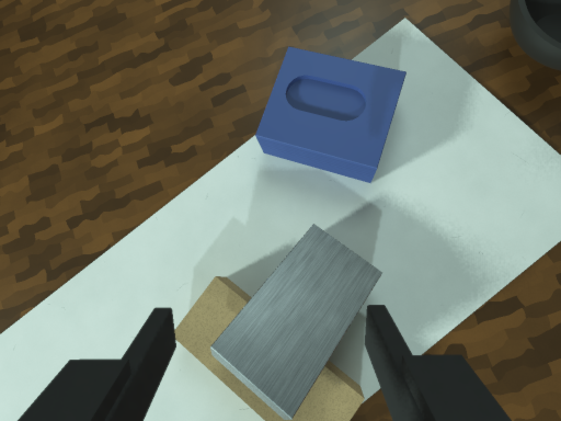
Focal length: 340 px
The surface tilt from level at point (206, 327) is 0°.
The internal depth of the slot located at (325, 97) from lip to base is 5 mm.
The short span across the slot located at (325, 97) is 29 mm.
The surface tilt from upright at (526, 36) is 9°.
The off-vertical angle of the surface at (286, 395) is 65°.
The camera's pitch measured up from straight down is 14°.
